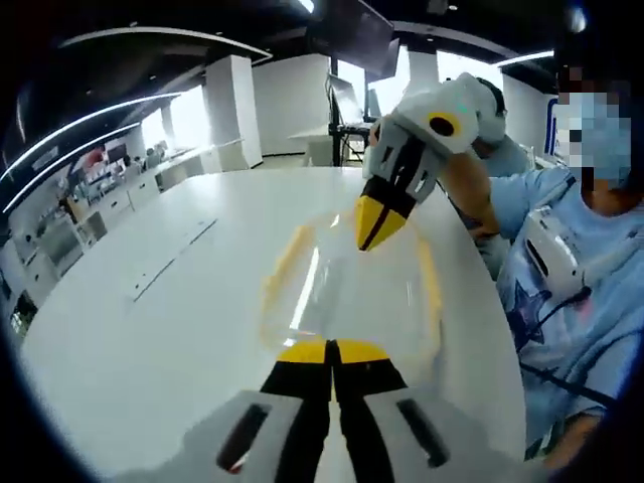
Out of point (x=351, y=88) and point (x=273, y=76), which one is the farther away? point (x=273, y=76)
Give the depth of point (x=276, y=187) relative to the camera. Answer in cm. 61.7 cm
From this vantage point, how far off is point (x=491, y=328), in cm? 18.5 cm
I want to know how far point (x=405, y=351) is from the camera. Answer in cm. 18.7 cm
